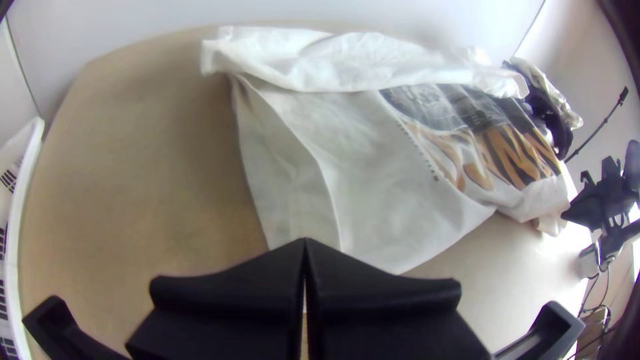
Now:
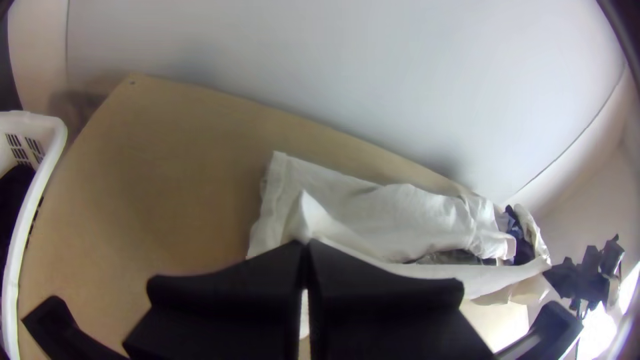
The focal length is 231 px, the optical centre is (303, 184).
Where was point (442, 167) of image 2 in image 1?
[422, 37]
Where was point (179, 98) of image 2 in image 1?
[129, 50]
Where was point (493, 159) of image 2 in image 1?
[470, 20]
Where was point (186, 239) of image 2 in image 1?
[145, 129]
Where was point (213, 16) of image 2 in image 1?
out of view
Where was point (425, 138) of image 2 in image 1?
[388, 11]
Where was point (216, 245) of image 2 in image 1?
[174, 121]
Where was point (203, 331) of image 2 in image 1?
on the gripper
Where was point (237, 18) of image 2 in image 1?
out of view
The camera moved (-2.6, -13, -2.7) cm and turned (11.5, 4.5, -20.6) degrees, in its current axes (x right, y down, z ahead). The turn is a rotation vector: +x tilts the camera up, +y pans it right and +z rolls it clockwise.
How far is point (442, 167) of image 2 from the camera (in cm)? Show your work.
In image 1: (422, 37)
Lens distortion: too large to triangulate
Depth ≈ 68.1 cm
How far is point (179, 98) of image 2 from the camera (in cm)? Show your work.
In image 1: (129, 50)
Lens distortion: too large to triangulate
Depth ≈ 31.2 cm
